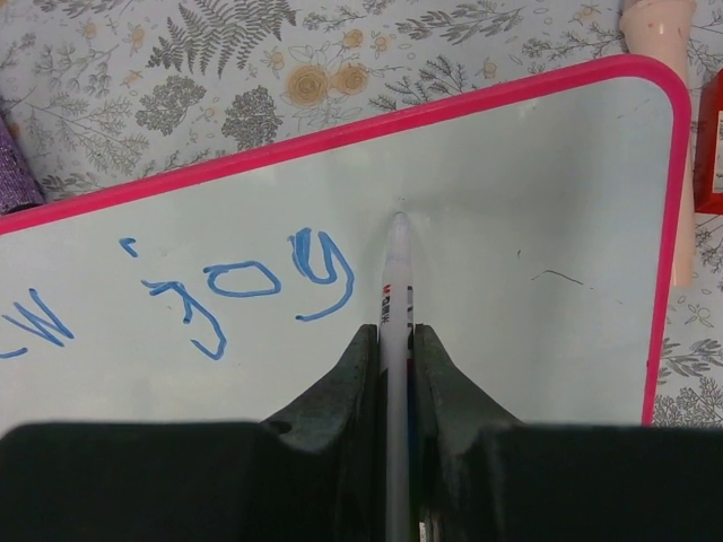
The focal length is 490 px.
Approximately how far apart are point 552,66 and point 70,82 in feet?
1.535

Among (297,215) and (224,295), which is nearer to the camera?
(297,215)

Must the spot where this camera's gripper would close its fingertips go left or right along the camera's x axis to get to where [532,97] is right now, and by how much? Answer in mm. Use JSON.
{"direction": "right", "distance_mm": 45}

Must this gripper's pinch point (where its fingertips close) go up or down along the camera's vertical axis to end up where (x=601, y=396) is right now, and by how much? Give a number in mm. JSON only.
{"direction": "down", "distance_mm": 48}

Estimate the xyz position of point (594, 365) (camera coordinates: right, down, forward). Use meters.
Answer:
(0.117, 0.047, 0.236)

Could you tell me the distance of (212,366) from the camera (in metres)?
0.249

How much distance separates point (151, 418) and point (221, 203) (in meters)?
0.157

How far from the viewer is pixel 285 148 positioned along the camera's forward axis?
0.565ft

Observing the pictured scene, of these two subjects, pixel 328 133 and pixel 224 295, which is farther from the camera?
pixel 224 295

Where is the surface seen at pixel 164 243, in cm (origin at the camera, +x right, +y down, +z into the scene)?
(-7.8, -1.1, 20.1)

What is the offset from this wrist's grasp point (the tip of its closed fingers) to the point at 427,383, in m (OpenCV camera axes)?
(0.002, 0.001, -0.057)

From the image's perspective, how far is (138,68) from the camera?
1.624ft

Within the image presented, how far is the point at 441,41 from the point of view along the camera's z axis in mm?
415

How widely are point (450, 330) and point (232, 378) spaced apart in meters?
0.115

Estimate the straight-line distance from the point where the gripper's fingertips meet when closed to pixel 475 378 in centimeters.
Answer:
11.3

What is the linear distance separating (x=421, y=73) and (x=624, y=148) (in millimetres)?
285

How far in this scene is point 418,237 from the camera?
192mm

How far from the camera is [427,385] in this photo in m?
0.091

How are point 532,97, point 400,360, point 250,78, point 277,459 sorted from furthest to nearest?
point 250,78 > point 532,97 > point 400,360 > point 277,459

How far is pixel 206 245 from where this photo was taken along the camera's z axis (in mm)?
201

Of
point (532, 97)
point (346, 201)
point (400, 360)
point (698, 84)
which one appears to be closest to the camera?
point (400, 360)

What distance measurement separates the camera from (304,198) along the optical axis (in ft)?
0.602

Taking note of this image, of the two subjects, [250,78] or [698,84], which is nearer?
[698,84]

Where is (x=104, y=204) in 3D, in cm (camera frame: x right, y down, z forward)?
(-9.6, -2.5, 19.1)

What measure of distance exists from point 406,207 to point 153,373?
0.161 meters

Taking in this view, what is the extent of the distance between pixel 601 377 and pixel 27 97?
1.951 feet

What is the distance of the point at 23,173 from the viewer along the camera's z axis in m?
0.491
